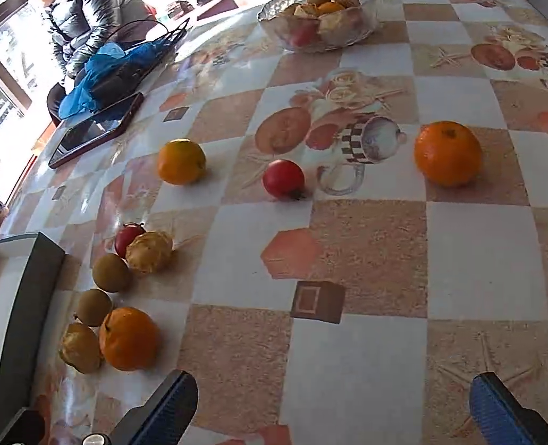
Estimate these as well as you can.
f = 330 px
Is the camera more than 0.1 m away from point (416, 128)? Yes.
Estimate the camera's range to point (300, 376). Approximately 14 cm.
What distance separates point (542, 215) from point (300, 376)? They're about 15 cm apart.
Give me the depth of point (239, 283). It's 17 cm away.
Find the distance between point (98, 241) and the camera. Roughly 24 cm.
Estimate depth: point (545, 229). I'd estimate 13 cm.
